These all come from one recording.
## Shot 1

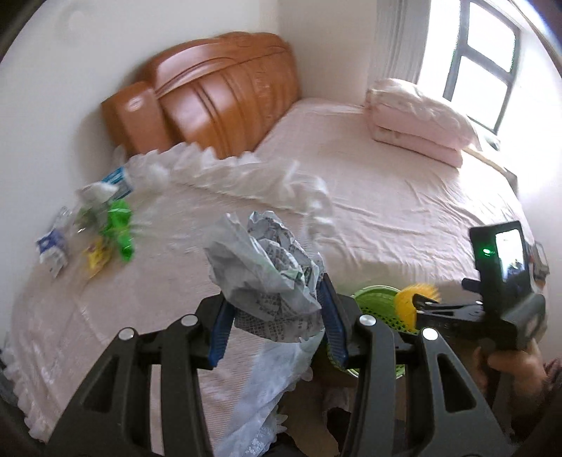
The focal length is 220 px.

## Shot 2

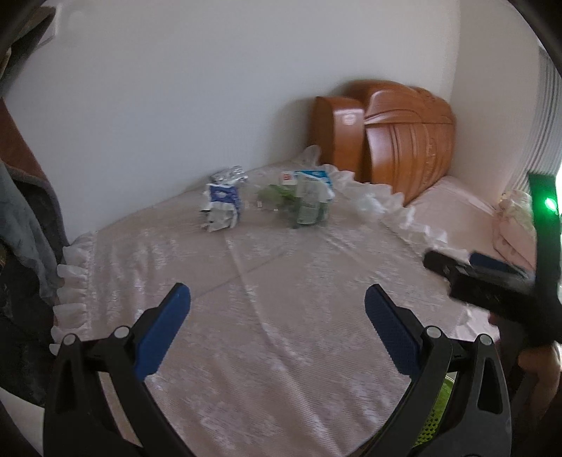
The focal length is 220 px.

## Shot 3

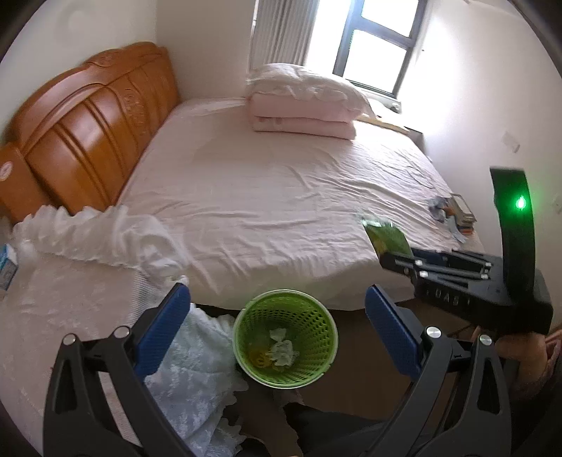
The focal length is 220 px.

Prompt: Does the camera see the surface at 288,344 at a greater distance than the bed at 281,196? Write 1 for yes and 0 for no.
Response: 0

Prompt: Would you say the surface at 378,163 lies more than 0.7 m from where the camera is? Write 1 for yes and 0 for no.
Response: 1

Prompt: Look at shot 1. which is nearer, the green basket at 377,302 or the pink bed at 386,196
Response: green basket

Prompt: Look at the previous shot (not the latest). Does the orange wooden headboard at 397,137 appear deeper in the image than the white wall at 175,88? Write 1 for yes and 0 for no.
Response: 1

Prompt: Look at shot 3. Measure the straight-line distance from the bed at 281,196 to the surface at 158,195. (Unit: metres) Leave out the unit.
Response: 0.489

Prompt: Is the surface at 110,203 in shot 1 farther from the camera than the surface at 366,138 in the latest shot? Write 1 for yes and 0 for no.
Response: 0

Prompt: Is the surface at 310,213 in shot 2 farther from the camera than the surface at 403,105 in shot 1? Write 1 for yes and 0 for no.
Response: 0

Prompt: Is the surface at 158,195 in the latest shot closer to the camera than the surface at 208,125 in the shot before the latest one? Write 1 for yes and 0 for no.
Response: 0

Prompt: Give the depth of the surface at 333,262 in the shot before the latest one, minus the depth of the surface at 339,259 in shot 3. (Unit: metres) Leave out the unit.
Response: -0.336

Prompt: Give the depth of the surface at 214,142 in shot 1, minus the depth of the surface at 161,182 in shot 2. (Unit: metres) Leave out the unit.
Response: 0.245

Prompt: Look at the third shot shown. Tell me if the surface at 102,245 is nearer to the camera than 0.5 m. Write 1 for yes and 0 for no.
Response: 1

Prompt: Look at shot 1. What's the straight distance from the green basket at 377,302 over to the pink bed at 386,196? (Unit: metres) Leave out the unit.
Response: 0.444

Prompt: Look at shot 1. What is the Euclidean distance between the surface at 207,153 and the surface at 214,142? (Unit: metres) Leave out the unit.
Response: 0.352

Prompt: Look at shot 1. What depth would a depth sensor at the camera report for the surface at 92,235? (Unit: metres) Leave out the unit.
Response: 0.314

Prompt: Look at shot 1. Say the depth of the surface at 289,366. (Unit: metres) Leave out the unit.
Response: 0.410

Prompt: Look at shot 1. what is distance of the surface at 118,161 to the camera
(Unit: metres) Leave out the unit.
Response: 0.462

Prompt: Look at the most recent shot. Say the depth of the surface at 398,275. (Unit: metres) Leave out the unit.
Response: 0.720

